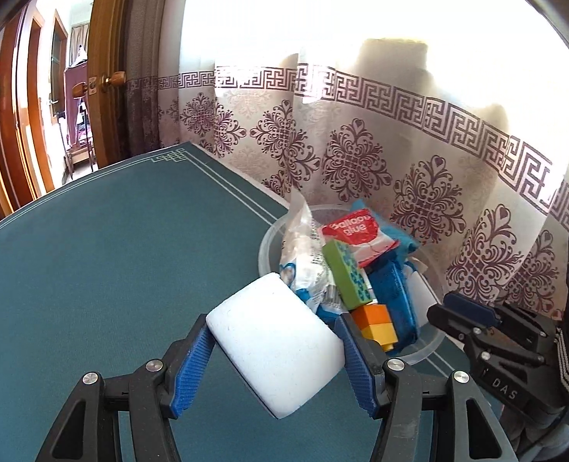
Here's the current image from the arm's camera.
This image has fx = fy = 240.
the spot at (378, 144) or the spot at (310, 323) nearer to camera
Answer:
The spot at (310, 323).
the spot at (145, 107) or the spot at (341, 89) nearer to camera
Answer:
The spot at (341, 89).
State how much farther from the camera the spot at (268, 137) is than the spot at (292, 262). Give it in cm.
Answer:
29.5 cm.
